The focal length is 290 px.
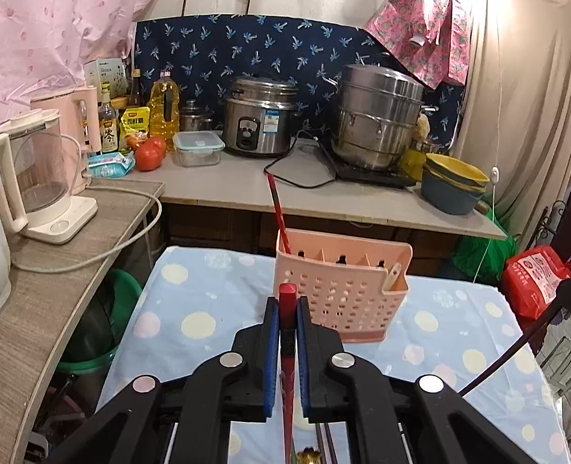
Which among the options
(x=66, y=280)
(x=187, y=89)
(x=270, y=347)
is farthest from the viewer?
(x=187, y=89)

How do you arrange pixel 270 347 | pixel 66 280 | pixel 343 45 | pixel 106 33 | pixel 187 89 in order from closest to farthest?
pixel 270 347 → pixel 66 280 → pixel 106 33 → pixel 343 45 → pixel 187 89

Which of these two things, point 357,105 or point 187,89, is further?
point 187,89

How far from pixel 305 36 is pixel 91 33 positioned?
818 millimetres

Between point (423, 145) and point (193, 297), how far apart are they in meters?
0.97

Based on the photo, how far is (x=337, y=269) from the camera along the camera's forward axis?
0.33m

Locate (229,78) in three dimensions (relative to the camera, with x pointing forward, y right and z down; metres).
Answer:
(1.043, -0.233, -0.635)

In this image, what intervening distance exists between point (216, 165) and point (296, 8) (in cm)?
81.2

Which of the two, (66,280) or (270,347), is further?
(66,280)

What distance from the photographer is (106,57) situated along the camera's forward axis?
801 millimetres

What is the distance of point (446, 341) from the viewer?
1.349ft

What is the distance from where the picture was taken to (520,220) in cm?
109.0

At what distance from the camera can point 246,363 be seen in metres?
0.08

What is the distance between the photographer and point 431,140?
1.04 m

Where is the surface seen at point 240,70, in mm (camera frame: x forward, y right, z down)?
(1019, -186, -662)

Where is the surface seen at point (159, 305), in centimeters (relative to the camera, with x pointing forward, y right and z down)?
(41.5, -20.3, 11.8)

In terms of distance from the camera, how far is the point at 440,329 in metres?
0.43

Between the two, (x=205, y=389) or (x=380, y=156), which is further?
(x=380, y=156)

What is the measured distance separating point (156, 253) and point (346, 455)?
0.79m

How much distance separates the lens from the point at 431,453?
4.3 centimetres

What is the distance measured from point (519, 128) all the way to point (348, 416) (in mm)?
1455

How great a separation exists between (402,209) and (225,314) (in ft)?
1.95

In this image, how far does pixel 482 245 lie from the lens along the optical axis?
2.915 ft
